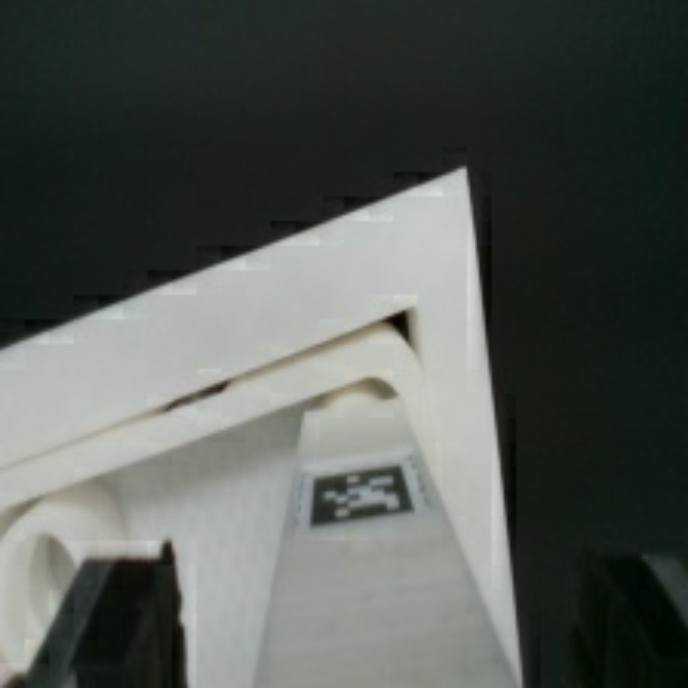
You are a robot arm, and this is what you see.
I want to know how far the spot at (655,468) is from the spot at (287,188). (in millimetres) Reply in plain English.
Best guess: 150 millimeters.

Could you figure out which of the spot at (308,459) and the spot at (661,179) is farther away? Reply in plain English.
The spot at (661,179) lies farther out.

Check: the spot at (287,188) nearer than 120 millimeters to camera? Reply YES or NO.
NO

